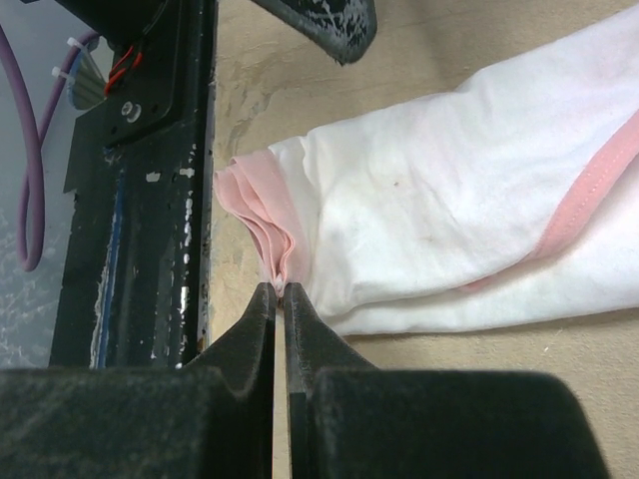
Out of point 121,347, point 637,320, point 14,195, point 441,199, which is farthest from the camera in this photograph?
point 14,195

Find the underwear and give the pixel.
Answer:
(473, 210)

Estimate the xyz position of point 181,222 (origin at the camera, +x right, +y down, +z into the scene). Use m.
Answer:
(-0.076, -0.010, 0.234)

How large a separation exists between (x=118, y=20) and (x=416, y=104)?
0.22 meters

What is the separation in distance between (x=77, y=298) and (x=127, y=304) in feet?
0.15

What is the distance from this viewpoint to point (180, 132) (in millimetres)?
258

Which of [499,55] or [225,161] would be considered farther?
[225,161]

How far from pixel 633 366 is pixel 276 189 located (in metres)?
0.12

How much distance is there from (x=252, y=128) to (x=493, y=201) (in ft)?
0.45

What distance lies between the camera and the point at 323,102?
0.21 m

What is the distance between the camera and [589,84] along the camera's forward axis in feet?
0.48

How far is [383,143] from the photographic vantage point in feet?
0.56

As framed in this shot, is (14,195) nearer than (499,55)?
No

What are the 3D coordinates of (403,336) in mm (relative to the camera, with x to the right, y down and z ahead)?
(30, 35, 160)

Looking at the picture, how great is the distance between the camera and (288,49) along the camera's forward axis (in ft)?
0.78

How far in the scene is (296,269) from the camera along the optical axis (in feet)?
0.50

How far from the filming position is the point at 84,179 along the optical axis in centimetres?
29.3

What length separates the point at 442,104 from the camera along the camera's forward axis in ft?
0.54
